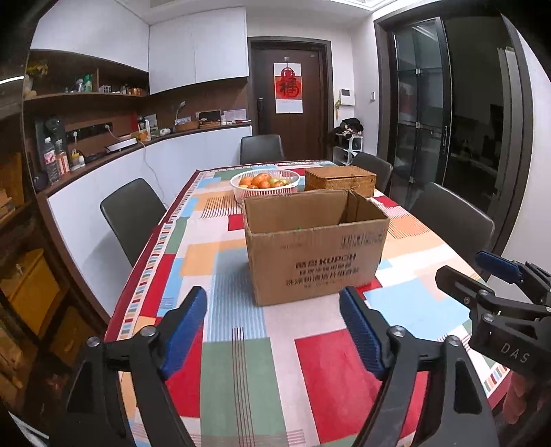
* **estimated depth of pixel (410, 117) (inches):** 54.1
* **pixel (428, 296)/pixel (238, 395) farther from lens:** pixel (428, 296)
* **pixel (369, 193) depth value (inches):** 30.1
